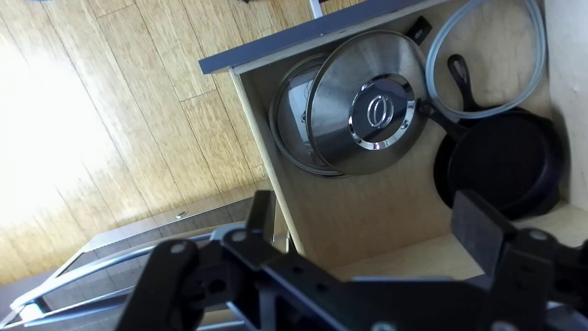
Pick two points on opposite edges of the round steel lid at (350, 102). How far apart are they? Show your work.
True size: about 20.5 cm
Endpoints: (308, 102), (417, 102)
Size in the image = 417 - 308 = 109 px
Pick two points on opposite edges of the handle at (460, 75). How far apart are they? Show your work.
True size: about 11.5 cm
Endpoints: (453, 55), (474, 111)
Size in the image = sqrt((474 - 453)^2 + (111 - 55)^2) = 60 px
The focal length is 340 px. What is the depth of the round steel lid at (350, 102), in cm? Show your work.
Depth = focal length * true size / size in the image = 340 * 20.5 / 109 = 63.9 cm
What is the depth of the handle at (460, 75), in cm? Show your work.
Depth = focal length * true size / size in the image = 340 * 11.5 / 60 = 65.2 cm
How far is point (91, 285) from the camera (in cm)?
118.5
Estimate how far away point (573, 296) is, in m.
0.112
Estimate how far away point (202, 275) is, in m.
0.110
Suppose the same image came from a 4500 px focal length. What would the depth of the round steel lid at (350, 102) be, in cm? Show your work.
Depth = focal length * true size / size in the image = 4500 * 20.5 / 109 = 846.3 cm
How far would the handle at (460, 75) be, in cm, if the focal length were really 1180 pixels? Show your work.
Depth = focal length * true size / size in the image = 1180 * 11.5 / 60 = 226.2 cm
